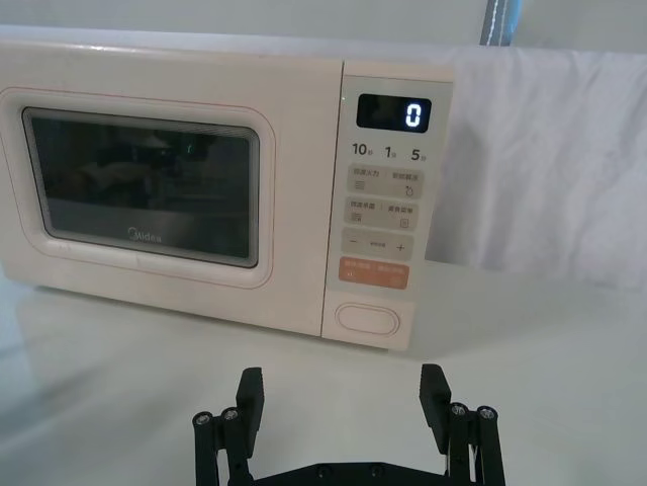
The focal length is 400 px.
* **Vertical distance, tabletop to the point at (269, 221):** 0.120 m
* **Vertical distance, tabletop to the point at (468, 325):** 0.000 m
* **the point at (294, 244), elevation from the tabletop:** 0.103 m
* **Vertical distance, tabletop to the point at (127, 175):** 0.142 m
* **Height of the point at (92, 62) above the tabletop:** 0.235 m
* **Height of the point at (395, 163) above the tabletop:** 0.183 m
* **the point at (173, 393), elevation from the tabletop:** 0.000 m
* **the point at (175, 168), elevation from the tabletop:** 0.155 m
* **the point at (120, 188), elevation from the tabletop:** 0.129 m
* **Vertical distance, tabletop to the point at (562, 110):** 0.222 m
